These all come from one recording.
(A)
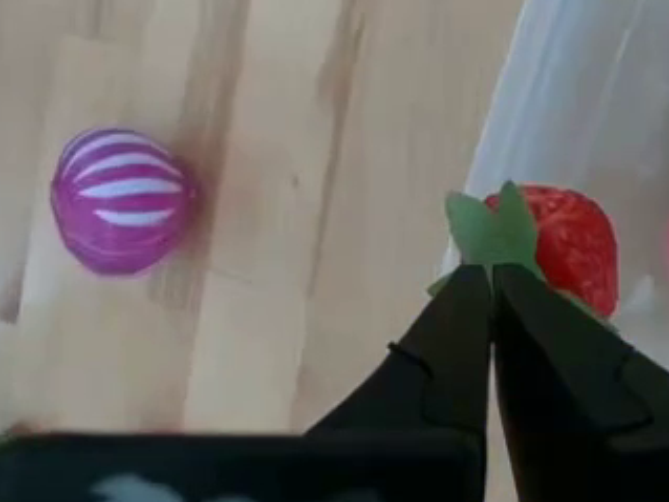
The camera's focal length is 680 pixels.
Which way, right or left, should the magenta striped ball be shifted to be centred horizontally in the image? right
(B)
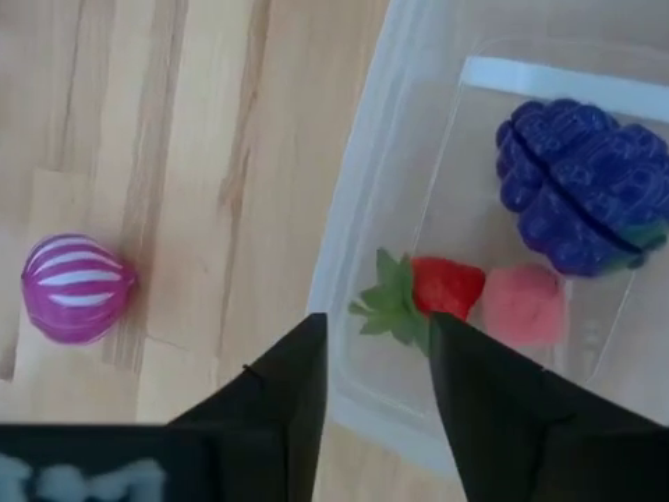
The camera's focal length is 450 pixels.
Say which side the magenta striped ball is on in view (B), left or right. left
